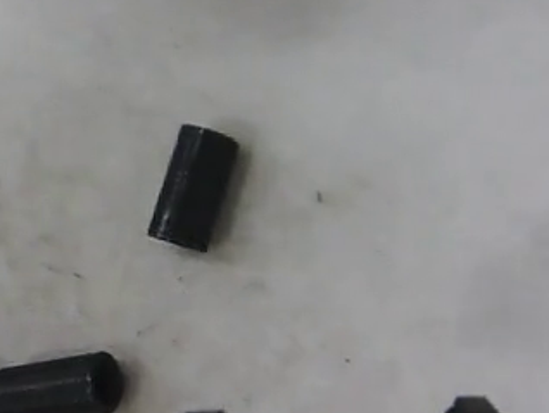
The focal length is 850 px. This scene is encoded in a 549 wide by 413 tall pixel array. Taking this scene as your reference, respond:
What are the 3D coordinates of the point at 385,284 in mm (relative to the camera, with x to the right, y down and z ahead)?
(30, 21, 226)

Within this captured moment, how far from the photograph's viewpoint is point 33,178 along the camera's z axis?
264mm

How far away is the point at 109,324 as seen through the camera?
248 millimetres

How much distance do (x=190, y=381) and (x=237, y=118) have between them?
2.98 inches

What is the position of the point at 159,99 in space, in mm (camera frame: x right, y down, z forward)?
(-34, -32, 256)

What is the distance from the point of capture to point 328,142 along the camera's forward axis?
9.37 inches

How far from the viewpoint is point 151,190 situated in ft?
0.83

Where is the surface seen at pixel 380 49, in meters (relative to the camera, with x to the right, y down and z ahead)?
(0.030, -0.044, 0.238)

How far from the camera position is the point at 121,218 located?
25.3 cm

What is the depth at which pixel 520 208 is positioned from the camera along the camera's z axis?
219mm

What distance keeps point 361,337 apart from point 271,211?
44 millimetres

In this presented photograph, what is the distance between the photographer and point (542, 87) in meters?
0.22

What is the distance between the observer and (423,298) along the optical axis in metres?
0.22

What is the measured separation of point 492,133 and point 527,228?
0.089ft

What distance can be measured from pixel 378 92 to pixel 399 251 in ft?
0.15

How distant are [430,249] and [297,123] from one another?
2.07 inches

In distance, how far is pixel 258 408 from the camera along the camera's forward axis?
23.1cm
